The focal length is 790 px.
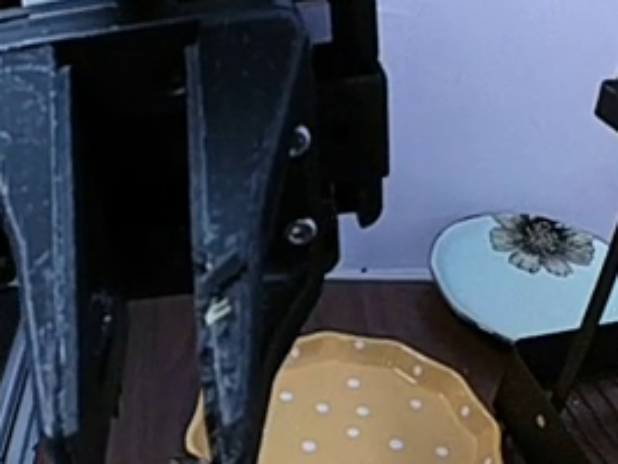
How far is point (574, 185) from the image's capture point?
72.3 cm

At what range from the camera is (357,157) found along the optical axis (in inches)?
6.97

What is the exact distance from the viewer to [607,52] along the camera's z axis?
0.66 metres

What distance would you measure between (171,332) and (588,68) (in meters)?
0.42

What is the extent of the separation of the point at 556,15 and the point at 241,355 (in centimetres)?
60.0

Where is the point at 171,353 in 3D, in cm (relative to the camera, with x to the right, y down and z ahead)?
(-9.6, 8.7, 55.5)

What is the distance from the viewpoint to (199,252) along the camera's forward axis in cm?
11.3

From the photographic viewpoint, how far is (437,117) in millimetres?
669

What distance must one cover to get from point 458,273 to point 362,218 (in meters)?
0.48

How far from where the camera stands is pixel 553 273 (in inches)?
26.80

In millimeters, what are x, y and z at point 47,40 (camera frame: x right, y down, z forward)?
(-49, -36, 140)

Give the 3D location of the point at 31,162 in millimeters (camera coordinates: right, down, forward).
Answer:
(-45, -11, 122)

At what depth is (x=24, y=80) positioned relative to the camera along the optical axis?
132mm

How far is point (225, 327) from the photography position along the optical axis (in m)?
0.11

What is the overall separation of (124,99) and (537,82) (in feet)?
1.88

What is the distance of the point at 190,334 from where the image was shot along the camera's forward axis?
575 mm

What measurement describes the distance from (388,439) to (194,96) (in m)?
0.40
